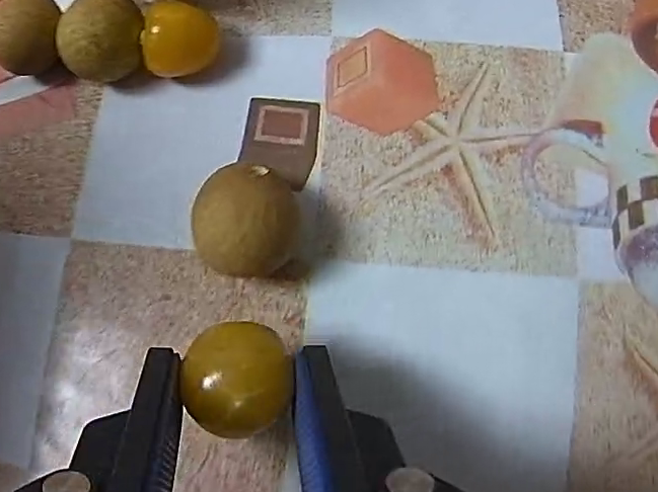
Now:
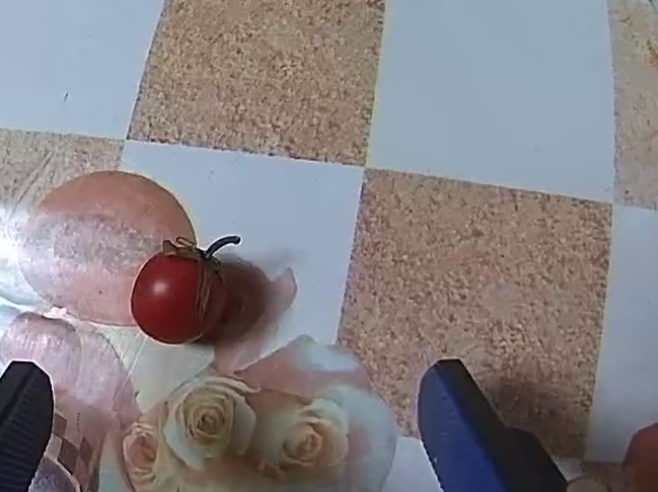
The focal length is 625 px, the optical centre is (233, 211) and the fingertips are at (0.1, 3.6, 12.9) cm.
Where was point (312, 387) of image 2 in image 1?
out of view
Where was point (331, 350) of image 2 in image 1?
out of view
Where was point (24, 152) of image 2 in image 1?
out of view
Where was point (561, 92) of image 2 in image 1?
[508, 423]
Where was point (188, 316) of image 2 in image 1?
out of view
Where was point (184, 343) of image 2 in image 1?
out of view
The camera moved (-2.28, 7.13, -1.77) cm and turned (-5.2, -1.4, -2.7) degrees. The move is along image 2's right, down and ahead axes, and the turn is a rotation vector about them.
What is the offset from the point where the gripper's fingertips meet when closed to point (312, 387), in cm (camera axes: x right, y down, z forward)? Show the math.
Same point in image 1: out of view, so can't triangulate
Estimated depth ≈ 14.4 cm
Right of the camera ≈ 1.9 cm
Down from the camera ≈ 4.2 cm
From the fingertips = (right, down, depth) - fingertips = (1.9, 4.2, 14.4) - (0.1, 3.6, 12.9) = (1.8, 0.6, 1.5) cm
Would closing now pinch that exact spot? maybe
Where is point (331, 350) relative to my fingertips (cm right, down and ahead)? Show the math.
Same point in image 1: out of view, so can't triangulate
Estimated depth ≈ 14.6 cm
Right of the camera = (x - centre x) × depth / focal length = (331 - 233) × 14.6 / 625 = 2.3 cm
Down from the camera = (y - centre y) × depth / focal length = (350 - 211) × 14.6 / 625 = 3.2 cm
From the fingertips = (right, down, depth) - fingertips = (2.3, 3.2, 14.6) - (0.1, 3.6, 12.9) = (2.2, -0.4, 1.7) cm
Would closing now pinch that exact spot? no
